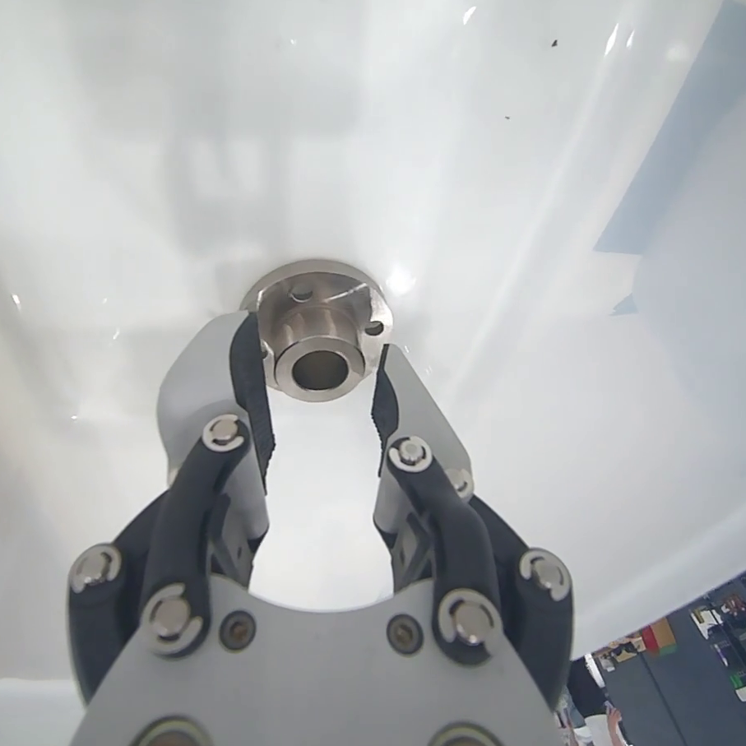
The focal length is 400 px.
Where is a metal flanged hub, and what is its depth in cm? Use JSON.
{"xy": [317, 323], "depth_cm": 12.6}
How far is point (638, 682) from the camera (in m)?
3.698
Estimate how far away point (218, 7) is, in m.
0.084
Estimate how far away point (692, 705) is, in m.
3.467
